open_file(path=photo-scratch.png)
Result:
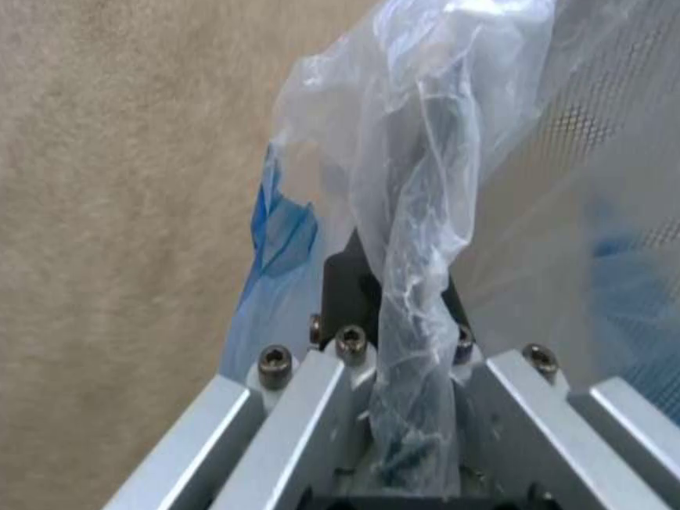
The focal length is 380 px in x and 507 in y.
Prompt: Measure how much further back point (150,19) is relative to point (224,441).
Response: 35.4 cm.

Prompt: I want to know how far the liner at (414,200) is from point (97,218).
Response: 36.0 cm.

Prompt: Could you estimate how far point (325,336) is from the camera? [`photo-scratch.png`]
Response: 11.1 cm.

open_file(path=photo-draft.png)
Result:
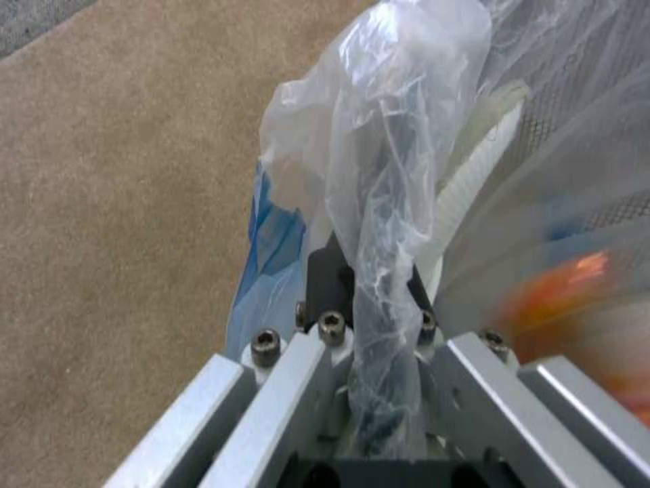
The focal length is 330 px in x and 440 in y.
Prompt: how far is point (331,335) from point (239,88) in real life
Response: 47.9 cm.

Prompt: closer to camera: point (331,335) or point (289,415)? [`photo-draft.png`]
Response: Point (289,415).

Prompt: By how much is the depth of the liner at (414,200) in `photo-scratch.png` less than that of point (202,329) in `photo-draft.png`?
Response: 26.6 cm.

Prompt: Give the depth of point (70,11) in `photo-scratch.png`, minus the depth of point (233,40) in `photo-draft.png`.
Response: -12.3 cm.

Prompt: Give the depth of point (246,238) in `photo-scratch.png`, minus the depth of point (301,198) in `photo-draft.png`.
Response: 21.4 cm.

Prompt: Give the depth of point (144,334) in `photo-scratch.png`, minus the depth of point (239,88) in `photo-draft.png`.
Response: -17.2 cm.

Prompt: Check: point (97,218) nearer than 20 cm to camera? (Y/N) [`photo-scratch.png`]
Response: N.

